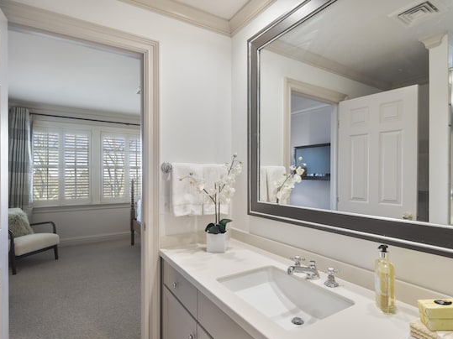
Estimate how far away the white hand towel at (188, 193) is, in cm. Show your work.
Endpoints: (187, 163), (186, 216)
Physical size ≈ 34.4 cm
Apparent size = √((187 - 186)² + (216 - 163)²) = 53 px
Focal length ≈ 270 px
Distance from the camera = focal length × physical size / apparent size = 270 × 34.4 / 53 = 175.2 cm
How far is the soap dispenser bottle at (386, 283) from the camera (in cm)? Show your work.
Endpoints: (384, 244), (385, 313)
Physical size ≈ 23.7 cm
Apparent size = √((385 - 384)² + (313 - 244)²) = 69 px
Distance from the camera = focal length × physical size / apparent size = 270 × 23.7 / 69 = 92.7 cm
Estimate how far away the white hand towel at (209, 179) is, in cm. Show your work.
Endpoints: (209, 163), (212, 214)
Physical size ≈ 35.2 cm
Apparent size = √((212 - 209)² + (214 - 163)²) = 51 px
Distance from the camera = focal length × physical size / apparent size = 270 × 35.2 / 51 = 186.4 cm
